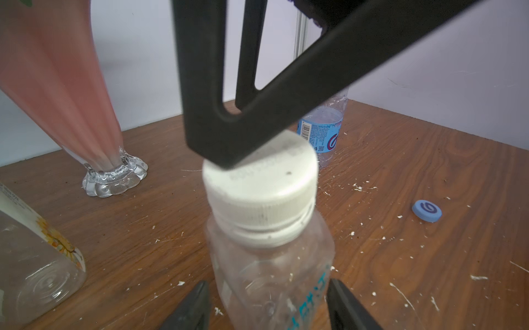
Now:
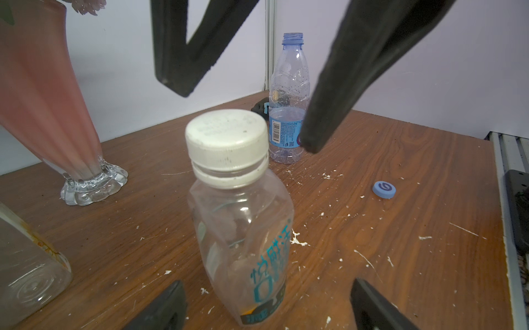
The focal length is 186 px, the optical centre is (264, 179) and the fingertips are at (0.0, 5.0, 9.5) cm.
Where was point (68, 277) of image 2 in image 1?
[82, 276]
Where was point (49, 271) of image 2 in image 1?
[64, 267]
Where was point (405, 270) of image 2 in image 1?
[454, 318]
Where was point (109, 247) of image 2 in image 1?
[124, 246]
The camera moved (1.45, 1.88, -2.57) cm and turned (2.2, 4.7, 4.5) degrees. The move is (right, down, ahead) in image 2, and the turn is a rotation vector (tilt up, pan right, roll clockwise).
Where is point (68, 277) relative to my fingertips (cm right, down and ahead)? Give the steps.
Same point in image 1: (82, 276)
Lens distortion: small
With the camera's turn undone = (82, 276) rotated by (-2.2, -4.7, -4.5) degrees = (54, 311)
Shift in y = 311 - 277 = 34 px
Pixels from centre = 311 - 179 = 132 px
Depth = (focal length × move down - pixels from centre × move ahead) / shift = (186 × 1.88 - 132 × (-2.57)) / 34 = (349.68 - (-339.24)) / 34 = 688.92 / 34 = 20.3 cm
Right of the camera ≈ -21.7 cm
Down from the camera ≈ 10.1 cm
Offset = (right, down, depth) - fingertips = (-21.7, 10.1, 20.3) - (0.0, 5.0, 9.5) = (-21.7, 5.1, 10.8) cm
Between the fingers? no
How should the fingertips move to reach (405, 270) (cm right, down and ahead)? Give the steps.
Same point in image 1: (454, 318)
Lens distortion: small
With the camera's turn undone = (454, 318) rotated by (-2.2, -4.7, -4.5) degrees = (439, 304)
Shift in x = 439 - 405 = 34 px
Pixels from centre = 439 - 264 = 175 px
Depth = (focal length × move right - pixels from centre × move ahead) / shift = (186 × 1.45 - 175 × (-2.57)) / 34 = (269.7 - (-449.75)) / 34 = 719.45 / 34 = 21.2 cm
Right of the camera ≈ 16.2 cm
Down from the camera ≈ 9.7 cm
Offset = (right, down, depth) - fingertips = (16.2, 9.7, 21.2) - (0.0, 5.0, 9.5) = (16.2, 4.7, 11.7) cm
Between the fingers? no
